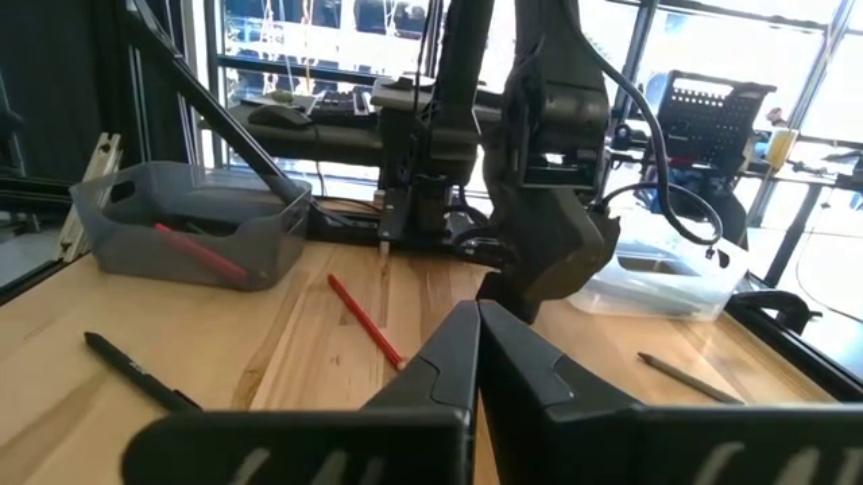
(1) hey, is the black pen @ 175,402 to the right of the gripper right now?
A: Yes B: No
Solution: B: No
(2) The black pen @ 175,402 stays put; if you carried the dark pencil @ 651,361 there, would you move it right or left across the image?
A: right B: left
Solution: B: left
